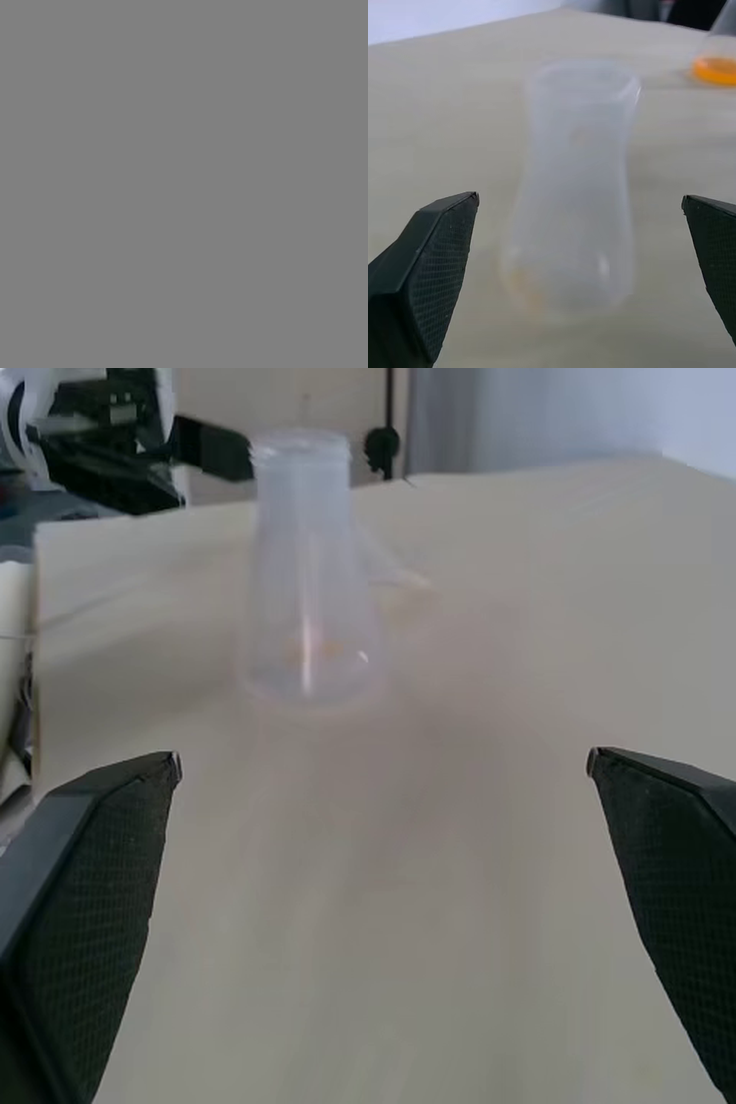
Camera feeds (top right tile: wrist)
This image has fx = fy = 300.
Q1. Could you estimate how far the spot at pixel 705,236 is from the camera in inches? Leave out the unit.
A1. 3.4

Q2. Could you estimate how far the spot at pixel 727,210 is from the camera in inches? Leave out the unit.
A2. 3.0

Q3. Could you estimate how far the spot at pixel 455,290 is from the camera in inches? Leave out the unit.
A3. 3.1

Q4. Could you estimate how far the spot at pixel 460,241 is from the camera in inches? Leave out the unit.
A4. 3.3

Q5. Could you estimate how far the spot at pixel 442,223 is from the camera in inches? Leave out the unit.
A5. 2.9

